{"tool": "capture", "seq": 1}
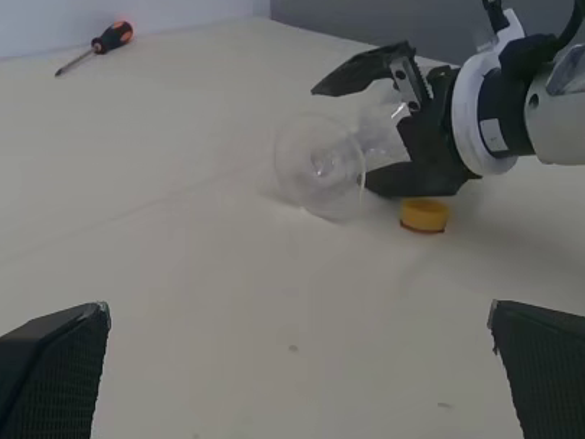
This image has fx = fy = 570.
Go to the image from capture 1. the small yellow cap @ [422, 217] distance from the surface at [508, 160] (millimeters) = 59
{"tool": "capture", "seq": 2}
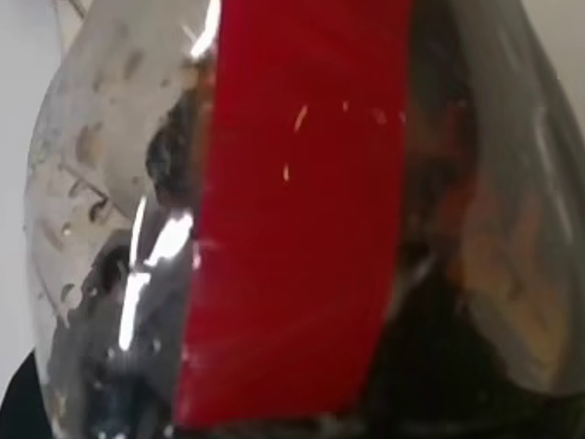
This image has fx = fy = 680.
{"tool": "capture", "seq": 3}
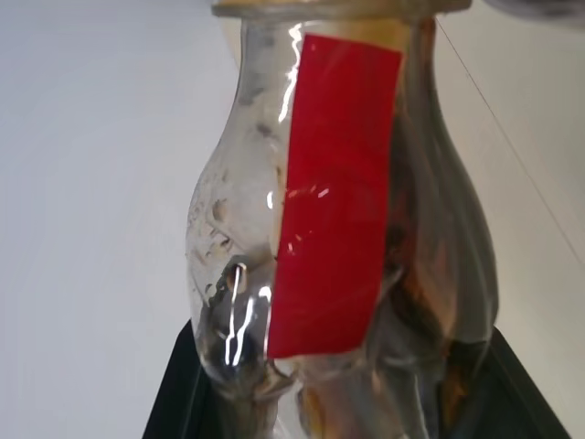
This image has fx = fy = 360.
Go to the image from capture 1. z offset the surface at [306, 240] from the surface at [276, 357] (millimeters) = 91
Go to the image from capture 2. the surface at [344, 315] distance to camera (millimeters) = 76
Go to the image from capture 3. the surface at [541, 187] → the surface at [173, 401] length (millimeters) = 260
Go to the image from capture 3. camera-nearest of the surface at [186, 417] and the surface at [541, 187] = surface at [186, 417]
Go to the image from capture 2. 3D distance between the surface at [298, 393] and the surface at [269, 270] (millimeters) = 16
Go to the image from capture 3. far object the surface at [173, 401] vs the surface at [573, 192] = surface at [573, 192]
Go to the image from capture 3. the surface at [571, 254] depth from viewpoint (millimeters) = 230
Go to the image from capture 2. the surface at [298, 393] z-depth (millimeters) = 69
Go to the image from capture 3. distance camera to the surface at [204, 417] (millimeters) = 61
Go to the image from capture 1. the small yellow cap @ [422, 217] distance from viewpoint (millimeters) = 362
